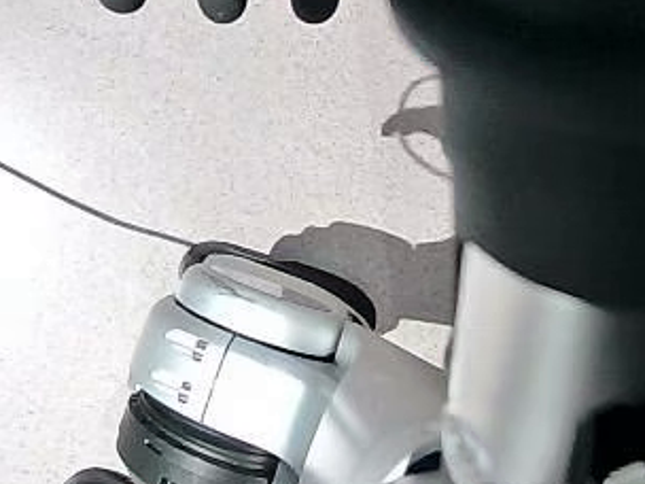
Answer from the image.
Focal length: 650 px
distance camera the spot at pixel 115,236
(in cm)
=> 62 cm
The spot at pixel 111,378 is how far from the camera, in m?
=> 0.62 m
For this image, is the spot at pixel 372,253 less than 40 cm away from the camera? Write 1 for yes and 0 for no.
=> 0
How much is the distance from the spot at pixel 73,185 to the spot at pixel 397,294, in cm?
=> 35 cm
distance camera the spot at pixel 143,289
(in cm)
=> 63 cm
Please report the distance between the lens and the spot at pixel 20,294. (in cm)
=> 61 cm
